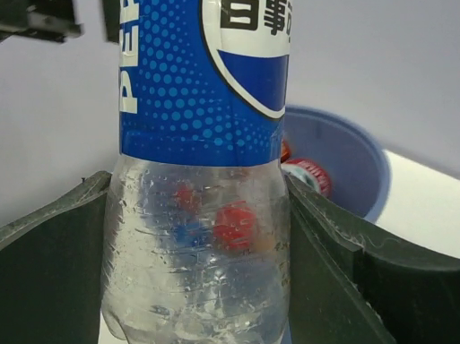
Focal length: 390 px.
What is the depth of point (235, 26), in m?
0.093
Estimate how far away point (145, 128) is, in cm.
9.9
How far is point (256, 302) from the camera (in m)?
0.102
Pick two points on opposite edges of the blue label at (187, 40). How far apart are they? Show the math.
Actual size: about 4.5 cm
Edges: (120, 39), (289, 44)
Apparent size = sqrt((289 - 120)^2 + (44 - 39)^2) = 169 px
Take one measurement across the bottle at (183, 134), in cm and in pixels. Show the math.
Actual size: about 4.4 cm
Edges: (121, 133), (280, 136)
Apparent size = sqrt((280 - 121)^2 + (136 - 133)^2) = 159 px
